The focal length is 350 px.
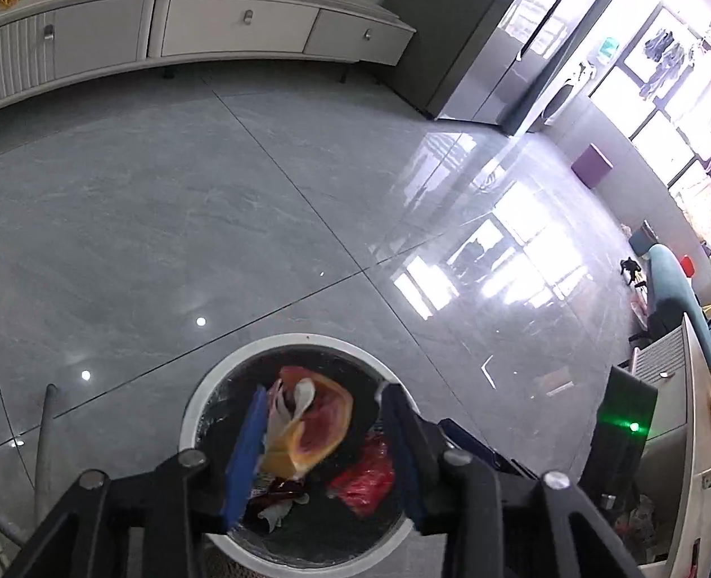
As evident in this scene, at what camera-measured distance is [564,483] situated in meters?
0.068

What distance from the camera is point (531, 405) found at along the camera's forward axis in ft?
2.777

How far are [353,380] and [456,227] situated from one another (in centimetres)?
86.5

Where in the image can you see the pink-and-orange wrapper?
(313, 430)

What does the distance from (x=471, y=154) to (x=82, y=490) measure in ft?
5.865

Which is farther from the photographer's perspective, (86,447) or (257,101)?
(257,101)

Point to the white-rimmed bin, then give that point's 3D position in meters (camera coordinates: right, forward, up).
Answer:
(217, 396), at (-0.129, 0.296, -0.101)

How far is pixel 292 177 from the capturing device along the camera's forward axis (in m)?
0.899

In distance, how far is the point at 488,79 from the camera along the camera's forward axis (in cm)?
145.2

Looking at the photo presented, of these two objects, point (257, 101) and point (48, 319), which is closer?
point (48, 319)

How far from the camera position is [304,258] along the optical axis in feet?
2.511

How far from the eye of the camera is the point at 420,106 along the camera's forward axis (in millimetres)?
1535

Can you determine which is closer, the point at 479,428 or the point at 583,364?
the point at 479,428

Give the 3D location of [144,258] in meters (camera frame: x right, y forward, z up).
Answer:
(-0.416, 0.592, 0.064)

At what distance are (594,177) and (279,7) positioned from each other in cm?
313.3

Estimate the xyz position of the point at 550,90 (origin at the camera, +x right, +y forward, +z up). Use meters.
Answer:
(1.425, 1.875, 1.413)

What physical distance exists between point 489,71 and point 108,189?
169.5cm

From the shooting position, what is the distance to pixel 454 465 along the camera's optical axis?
77 mm

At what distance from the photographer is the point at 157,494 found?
0.188 ft
